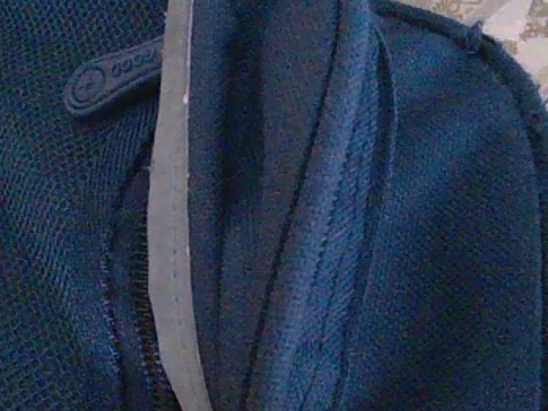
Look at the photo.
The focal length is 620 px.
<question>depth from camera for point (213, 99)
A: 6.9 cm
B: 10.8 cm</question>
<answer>B</answer>
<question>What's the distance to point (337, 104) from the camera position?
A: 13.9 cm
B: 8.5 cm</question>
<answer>B</answer>
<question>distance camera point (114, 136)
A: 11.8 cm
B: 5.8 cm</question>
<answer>A</answer>
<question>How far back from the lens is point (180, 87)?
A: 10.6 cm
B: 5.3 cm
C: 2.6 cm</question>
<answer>A</answer>
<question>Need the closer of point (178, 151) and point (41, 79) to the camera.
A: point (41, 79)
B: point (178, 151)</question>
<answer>B</answer>
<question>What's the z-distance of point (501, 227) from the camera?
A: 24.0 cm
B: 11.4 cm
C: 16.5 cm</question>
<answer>B</answer>
